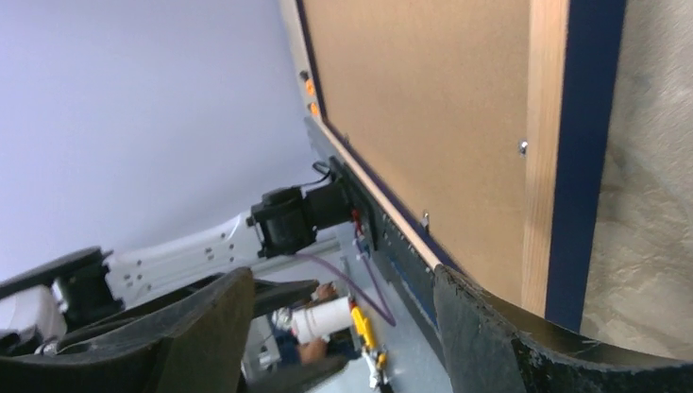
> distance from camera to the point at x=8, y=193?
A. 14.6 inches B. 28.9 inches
B
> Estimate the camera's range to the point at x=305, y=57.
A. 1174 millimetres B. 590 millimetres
B
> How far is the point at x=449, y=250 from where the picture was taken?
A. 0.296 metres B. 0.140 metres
A
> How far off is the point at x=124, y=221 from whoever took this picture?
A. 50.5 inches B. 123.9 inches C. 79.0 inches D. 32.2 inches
D
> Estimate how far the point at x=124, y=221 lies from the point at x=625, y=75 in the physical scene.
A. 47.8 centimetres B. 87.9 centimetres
B
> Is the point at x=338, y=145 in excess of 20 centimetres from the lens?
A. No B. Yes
B
